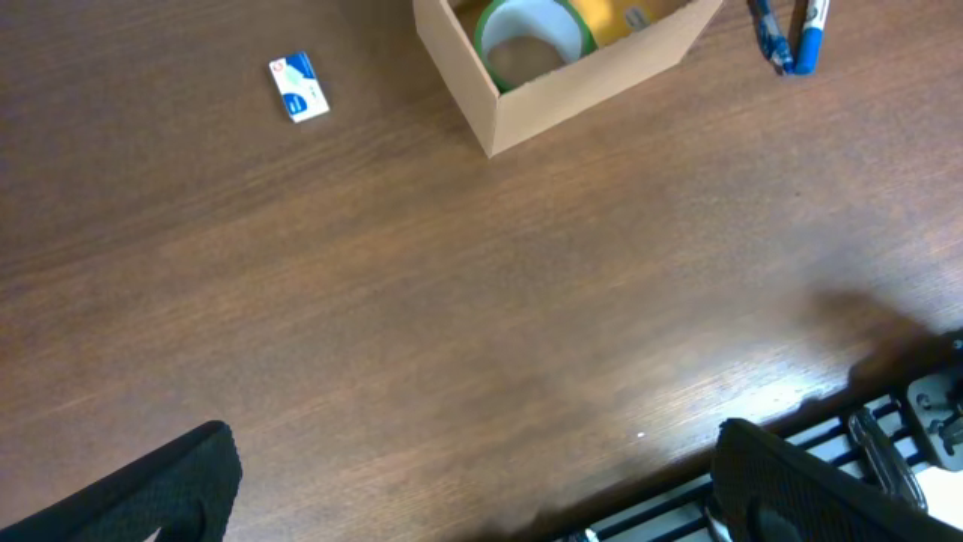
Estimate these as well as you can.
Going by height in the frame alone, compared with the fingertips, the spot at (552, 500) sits lower.
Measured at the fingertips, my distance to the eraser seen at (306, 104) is 37.4 cm.
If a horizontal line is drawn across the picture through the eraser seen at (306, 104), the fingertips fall below it.
